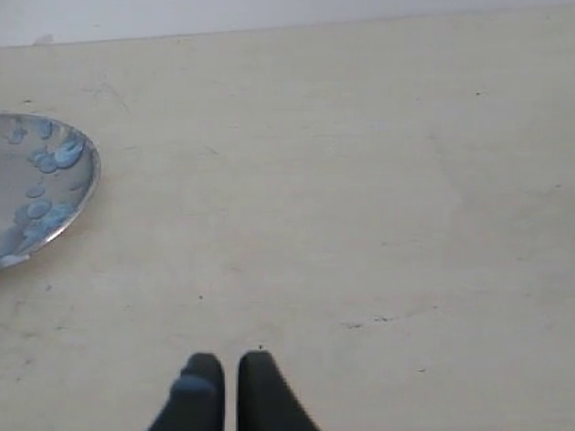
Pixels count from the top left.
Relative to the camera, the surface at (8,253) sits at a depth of 0.398 meters.
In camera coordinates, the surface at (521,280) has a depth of 0.368 meters.
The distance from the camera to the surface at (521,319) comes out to 0.347 meters.
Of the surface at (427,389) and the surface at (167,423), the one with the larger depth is the surface at (427,389).
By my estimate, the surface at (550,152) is 0.464 meters from the camera.
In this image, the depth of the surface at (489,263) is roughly 0.381 meters.
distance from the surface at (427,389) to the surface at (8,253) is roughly 0.257 meters
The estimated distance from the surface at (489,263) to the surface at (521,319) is 0.043 meters.
